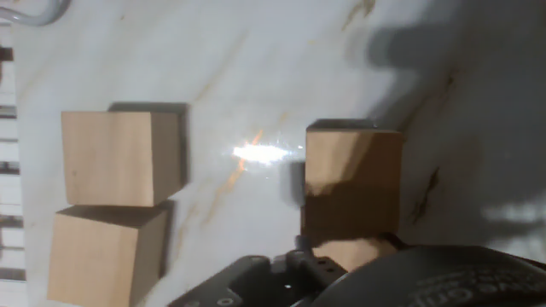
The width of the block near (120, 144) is 3.1 in.
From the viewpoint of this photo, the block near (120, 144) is 9.6 in away.
